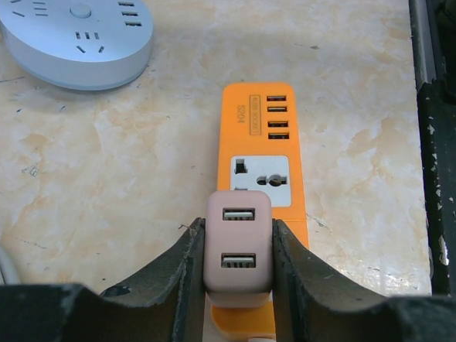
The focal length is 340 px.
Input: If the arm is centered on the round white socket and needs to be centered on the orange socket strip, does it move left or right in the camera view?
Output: right
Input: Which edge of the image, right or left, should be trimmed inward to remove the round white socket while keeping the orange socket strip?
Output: left
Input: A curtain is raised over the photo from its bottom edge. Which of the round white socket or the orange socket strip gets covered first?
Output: the orange socket strip
